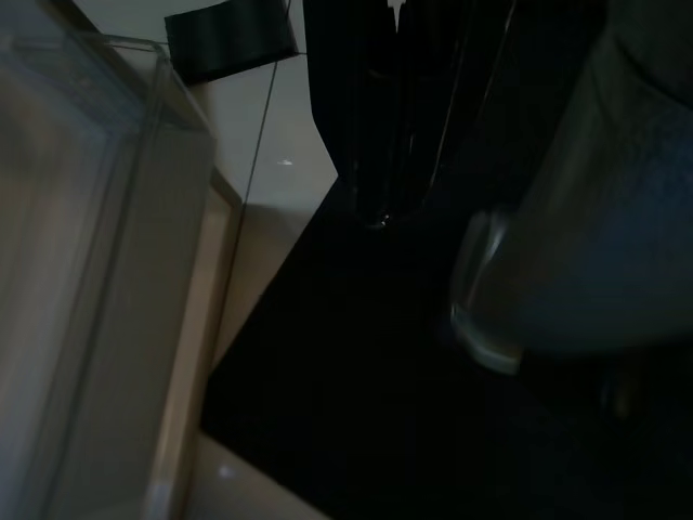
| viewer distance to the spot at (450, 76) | 6.8 centimetres |
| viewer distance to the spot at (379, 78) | 7.0 centimetres |
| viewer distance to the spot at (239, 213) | 75.0 centimetres |
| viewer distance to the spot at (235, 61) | 84.1 centimetres |
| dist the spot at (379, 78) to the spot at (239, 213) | 70.7 centimetres |
